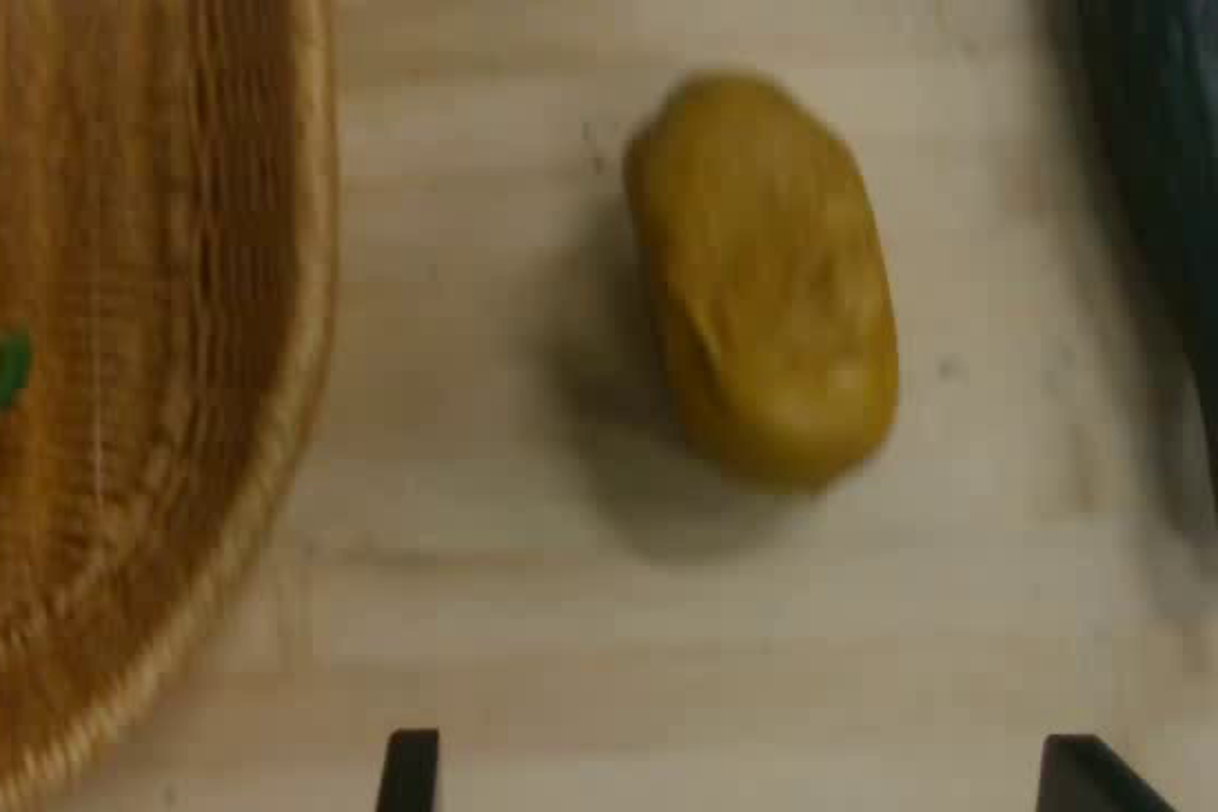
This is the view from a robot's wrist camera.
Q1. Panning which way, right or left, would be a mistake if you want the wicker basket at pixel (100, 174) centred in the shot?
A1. right

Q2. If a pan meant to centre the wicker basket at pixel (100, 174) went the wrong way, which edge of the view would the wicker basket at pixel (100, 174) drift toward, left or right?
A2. left

